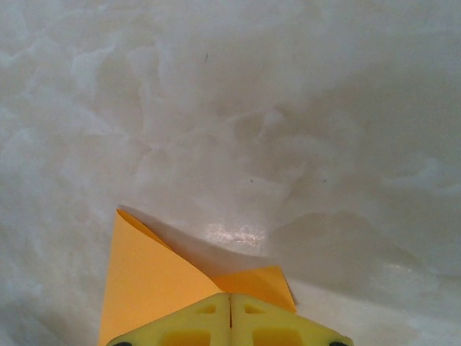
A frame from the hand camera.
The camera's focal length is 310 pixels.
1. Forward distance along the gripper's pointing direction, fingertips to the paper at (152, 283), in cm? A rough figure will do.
About 3 cm.
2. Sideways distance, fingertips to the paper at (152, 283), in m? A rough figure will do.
Left 0.03 m.
